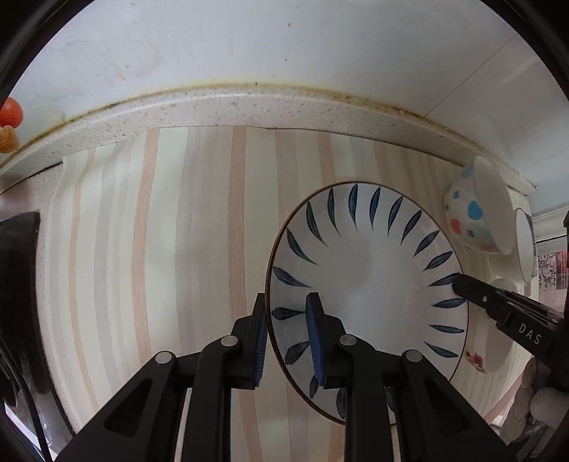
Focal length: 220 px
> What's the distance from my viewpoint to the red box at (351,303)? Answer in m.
No red box visible.
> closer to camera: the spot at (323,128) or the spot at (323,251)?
spot at (323,251)
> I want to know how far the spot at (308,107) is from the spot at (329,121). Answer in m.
0.028
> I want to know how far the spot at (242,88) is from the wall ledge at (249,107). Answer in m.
0.024
